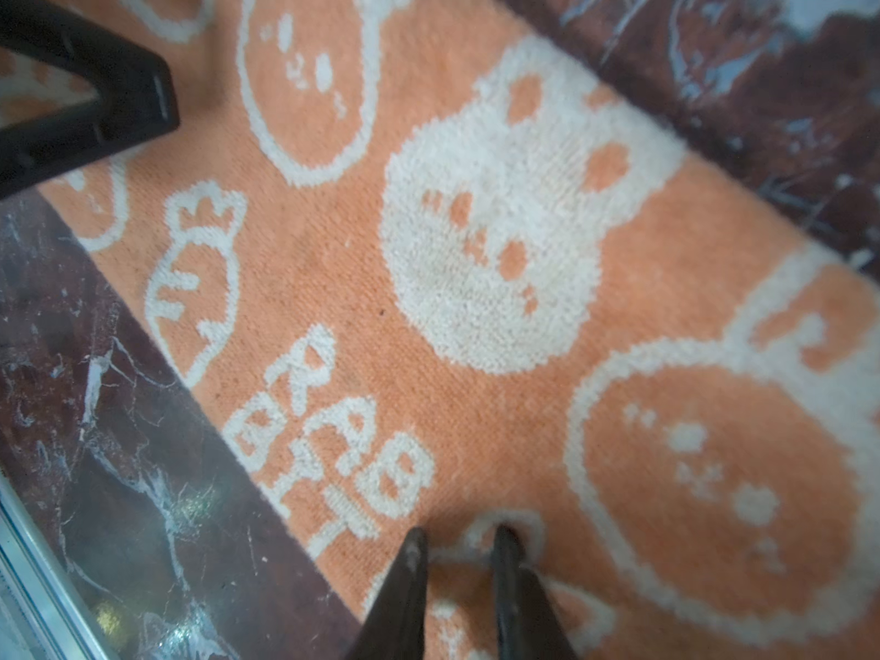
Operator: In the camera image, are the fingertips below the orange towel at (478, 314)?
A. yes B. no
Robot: A
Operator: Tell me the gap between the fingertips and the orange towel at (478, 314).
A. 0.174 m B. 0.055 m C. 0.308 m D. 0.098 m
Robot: B
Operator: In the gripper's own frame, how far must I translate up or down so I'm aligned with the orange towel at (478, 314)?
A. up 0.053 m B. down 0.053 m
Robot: A
